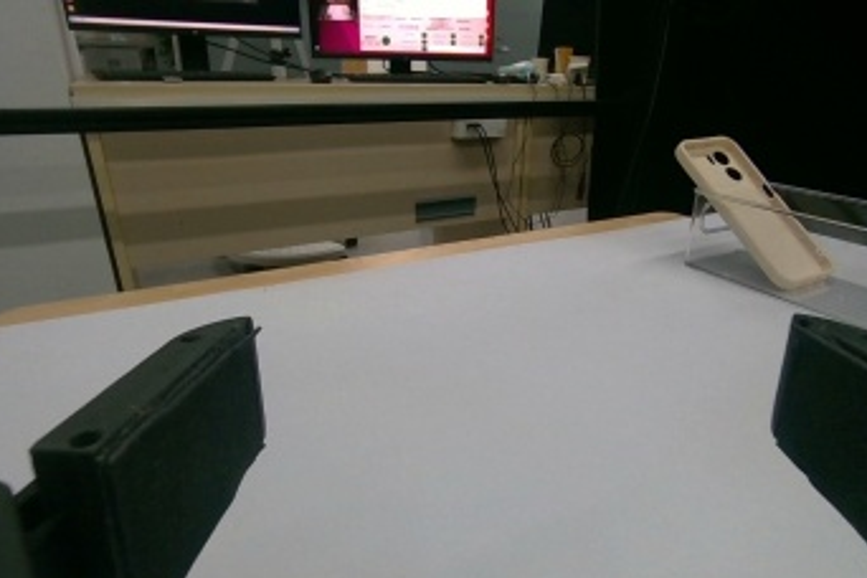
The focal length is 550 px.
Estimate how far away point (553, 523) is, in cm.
22.4
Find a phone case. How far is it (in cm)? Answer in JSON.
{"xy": [794, 262], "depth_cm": 47.4}
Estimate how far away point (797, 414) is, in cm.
9.1
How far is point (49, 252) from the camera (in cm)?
123.1
